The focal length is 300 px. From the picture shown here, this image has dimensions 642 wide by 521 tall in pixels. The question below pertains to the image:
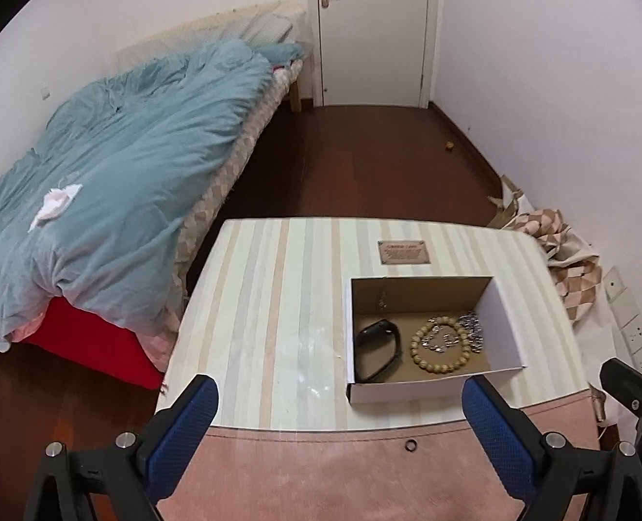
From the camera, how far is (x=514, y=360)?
250 millimetres

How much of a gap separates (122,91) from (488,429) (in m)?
2.13

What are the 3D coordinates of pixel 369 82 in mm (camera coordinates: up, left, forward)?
(1426, -354, 2045)

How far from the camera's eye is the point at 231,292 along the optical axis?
407mm

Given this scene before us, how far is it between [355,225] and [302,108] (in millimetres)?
2076

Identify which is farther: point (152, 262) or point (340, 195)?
point (340, 195)

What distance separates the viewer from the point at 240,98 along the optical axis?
757mm

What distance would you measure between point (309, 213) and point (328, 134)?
84.0 cm

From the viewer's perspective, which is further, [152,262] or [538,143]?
[538,143]

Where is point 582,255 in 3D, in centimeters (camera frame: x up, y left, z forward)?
(3.9, -73.7, 60.6)

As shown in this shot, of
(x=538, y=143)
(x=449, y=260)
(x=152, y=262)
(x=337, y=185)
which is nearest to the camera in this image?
(x=152, y=262)

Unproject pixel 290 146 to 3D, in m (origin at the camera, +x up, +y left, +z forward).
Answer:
(0.682, 0.184, 1.685)

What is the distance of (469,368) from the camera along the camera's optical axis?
0.30 metres

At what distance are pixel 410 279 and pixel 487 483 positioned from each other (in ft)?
0.81

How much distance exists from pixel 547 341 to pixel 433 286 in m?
0.20

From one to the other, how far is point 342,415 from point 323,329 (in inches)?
4.30

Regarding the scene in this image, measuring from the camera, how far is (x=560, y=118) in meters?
0.73

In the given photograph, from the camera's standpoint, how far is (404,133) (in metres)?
1.78

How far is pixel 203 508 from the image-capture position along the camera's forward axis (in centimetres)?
21.2

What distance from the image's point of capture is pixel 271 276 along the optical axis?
0.42 metres

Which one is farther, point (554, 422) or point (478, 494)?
point (554, 422)

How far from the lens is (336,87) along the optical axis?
6.851 ft

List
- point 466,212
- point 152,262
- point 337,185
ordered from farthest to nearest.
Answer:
point 337,185 > point 466,212 > point 152,262
